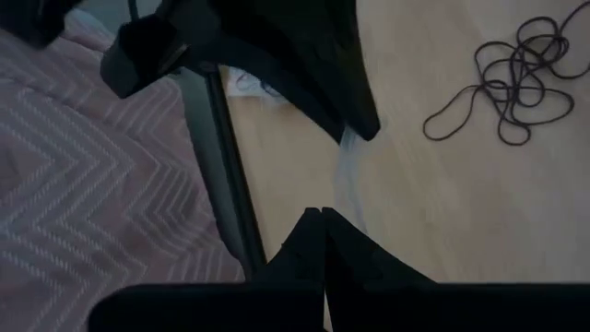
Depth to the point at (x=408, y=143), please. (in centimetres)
34.3
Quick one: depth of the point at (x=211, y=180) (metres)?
1.316
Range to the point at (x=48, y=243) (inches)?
28.6
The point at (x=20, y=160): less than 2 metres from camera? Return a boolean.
true
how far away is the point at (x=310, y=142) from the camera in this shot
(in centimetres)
40.3
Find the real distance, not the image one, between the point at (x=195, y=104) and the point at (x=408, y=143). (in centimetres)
124.3
